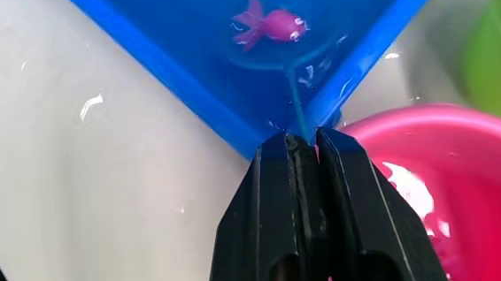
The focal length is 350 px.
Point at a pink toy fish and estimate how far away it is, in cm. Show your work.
Position in the image: (275, 25)
Edges: (235, 16), (286, 41)
Size in pixels = √((286 - 235)² + (41 - 16)²) = 57 px
Actual size ≈ 3.4 cm
Distance = focal length · actual size / size in pixels = 350 · 3.4 / 57 = 20.9 cm
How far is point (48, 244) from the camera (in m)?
0.228
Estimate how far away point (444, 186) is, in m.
0.176
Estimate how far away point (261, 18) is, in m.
0.198
